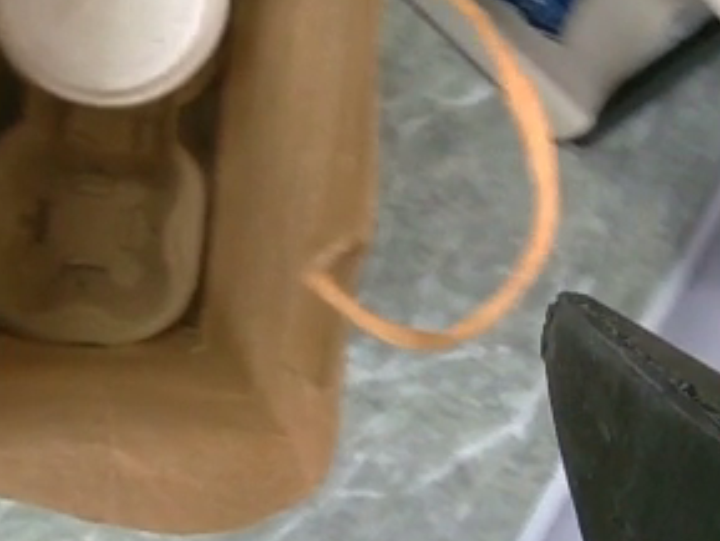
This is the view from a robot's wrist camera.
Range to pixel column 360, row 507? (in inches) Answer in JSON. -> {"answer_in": 21.8}
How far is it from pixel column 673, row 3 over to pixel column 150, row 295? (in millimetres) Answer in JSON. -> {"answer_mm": 330}
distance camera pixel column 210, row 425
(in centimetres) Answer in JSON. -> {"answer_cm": 30.2}
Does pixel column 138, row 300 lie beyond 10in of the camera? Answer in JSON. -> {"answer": true}
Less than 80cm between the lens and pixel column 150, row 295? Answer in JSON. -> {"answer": true}
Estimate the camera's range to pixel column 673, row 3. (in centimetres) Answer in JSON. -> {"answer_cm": 54.9}
